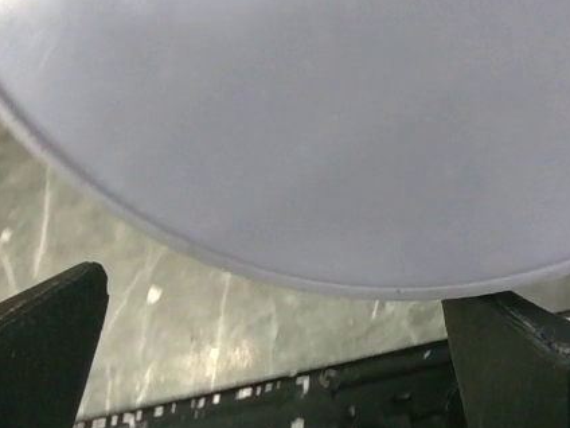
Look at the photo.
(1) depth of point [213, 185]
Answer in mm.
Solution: 109mm.
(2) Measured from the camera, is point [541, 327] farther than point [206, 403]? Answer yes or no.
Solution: No.
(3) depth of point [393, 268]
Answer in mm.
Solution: 112mm.
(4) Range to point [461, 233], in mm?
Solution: 110mm.
